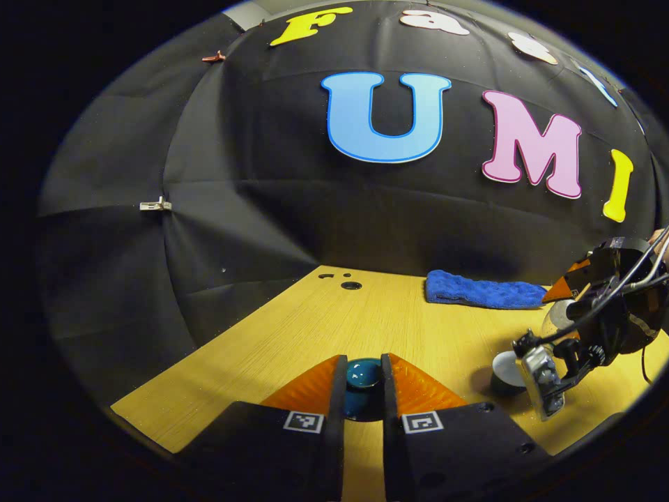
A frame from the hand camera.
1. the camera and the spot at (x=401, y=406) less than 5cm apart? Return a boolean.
False
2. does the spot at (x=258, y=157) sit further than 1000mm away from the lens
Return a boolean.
False
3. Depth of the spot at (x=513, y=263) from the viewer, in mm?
491mm
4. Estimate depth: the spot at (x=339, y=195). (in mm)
579mm
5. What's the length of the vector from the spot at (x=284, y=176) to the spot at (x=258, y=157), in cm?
11cm
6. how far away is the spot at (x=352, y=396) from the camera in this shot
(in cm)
10cm
